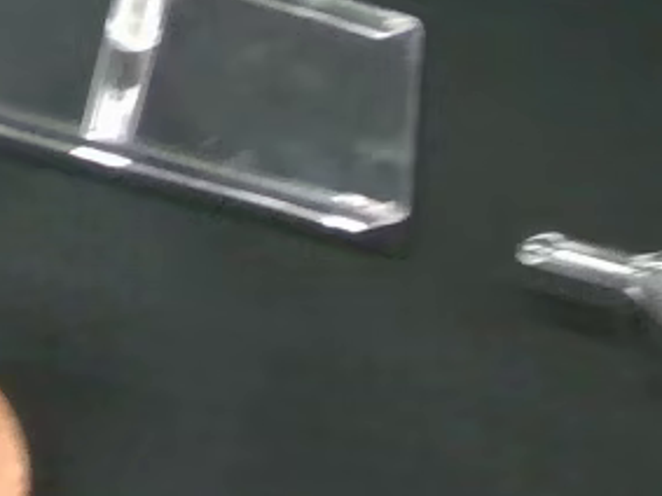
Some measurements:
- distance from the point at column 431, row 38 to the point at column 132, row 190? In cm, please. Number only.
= 14.0
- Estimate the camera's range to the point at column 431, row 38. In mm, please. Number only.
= 521
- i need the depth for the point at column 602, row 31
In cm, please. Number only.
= 55.3
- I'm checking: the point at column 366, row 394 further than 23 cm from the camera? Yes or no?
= yes
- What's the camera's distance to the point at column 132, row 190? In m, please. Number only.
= 0.441
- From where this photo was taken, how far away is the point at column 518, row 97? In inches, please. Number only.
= 20.4
